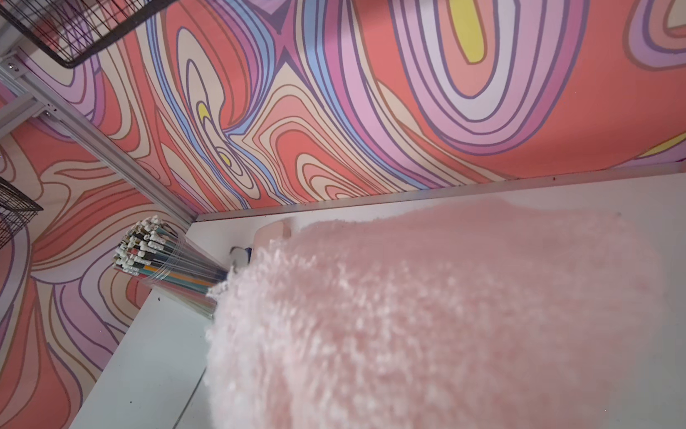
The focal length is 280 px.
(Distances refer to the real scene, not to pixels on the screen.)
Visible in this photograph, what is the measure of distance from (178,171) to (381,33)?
555 millimetres

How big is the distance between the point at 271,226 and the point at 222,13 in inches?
12.99

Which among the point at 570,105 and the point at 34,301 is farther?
the point at 34,301

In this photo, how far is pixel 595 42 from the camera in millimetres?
289

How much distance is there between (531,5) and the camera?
0.920 feet

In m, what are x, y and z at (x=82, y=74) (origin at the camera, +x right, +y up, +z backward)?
(-0.477, 0.240, -0.500)

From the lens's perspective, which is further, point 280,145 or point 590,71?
point 280,145

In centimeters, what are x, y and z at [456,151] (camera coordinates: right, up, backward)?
(17.6, 9.2, -43.0)

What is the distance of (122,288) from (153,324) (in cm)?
16.1

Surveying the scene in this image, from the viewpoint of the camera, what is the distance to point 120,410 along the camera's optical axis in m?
0.486

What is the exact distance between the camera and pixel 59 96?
55.3cm

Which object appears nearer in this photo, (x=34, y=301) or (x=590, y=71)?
(x=590, y=71)

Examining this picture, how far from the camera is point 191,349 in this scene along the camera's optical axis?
1.629ft

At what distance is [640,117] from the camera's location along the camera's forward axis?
329mm

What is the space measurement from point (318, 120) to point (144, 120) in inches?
14.79

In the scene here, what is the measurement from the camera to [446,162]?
0.450m

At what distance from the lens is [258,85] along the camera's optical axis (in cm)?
43.4

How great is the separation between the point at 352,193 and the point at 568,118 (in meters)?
0.350

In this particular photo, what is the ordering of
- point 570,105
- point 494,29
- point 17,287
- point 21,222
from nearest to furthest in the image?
point 494,29
point 570,105
point 21,222
point 17,287

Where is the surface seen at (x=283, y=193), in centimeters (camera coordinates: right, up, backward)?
(-13.2, 4.4, -61.8)

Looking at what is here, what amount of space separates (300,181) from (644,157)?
52.5cm

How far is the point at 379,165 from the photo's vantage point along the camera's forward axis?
490mm

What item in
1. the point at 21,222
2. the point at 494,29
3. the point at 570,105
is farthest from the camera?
the point at 21,222
